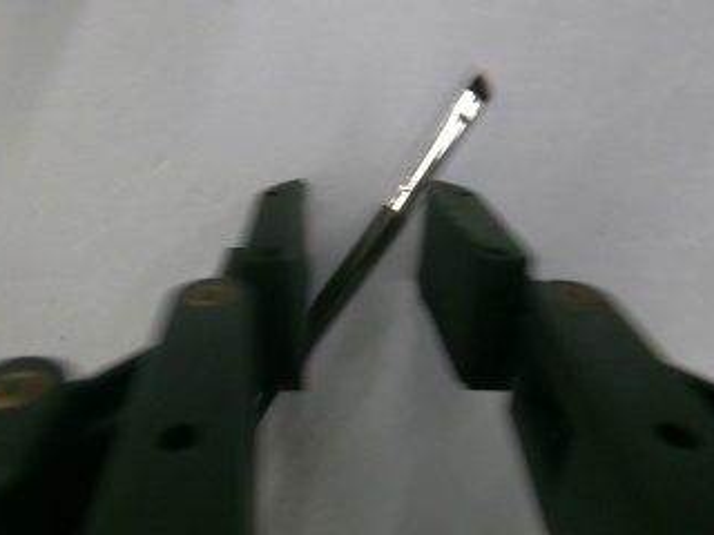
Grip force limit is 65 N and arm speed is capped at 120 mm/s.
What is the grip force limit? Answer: The grip force limit is 65 N.
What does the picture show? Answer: A thin brush with a dark handle and a shiny metal collar lies on a pale surface between the two dark jaws of a gripper.
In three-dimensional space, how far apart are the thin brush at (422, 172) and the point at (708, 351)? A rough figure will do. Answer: Roughly 8 cm.
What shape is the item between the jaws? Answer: Long and thin
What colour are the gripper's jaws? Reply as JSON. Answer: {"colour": "black"}
